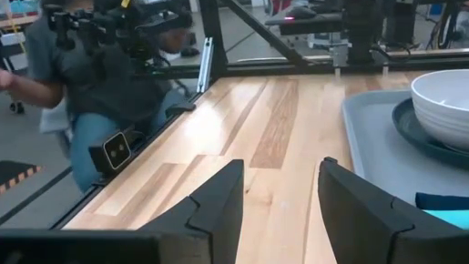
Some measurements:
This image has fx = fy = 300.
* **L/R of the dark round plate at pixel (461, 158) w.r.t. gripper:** right
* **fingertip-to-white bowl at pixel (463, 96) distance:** 0.421 metres
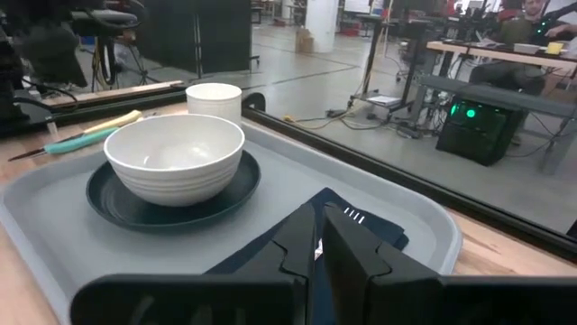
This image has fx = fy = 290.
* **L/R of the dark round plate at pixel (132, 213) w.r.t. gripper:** left
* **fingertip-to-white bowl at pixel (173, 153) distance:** 0.321 metres
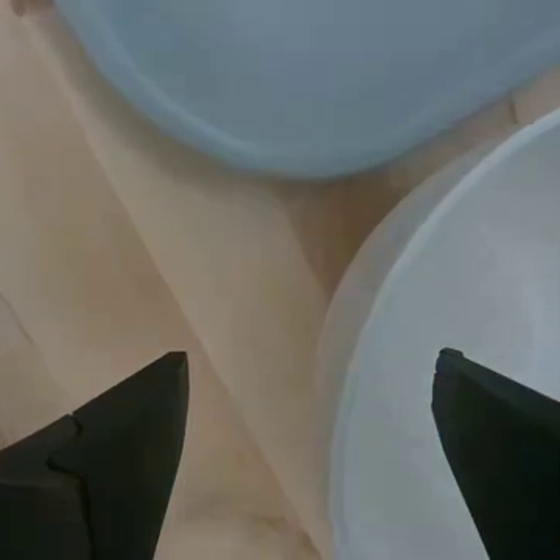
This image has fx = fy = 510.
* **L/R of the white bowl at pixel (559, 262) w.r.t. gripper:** right
